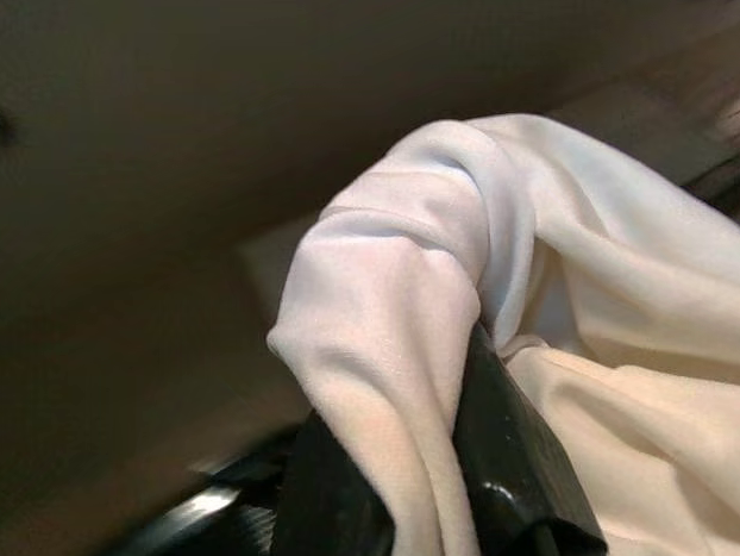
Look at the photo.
Prompt: Can you measure the surface at (700,268) to the surface at (706,373) in cm?
Response: 2.1

Prompt: How far is the surface at (700,268) from where the picture was taken in cm?
Response: 9.4

Prompt: i need the depth for the surface at (706,373)
(Unit: cm)
Response: 9.6

Prompt: How much is the distance from the surface at (356,238) to the surface at (652,483) in cm?
Response: 6.6

Prompt: Give me the range from the camera to the surface at (465,258). (Unit: cm)
Response: 8.5

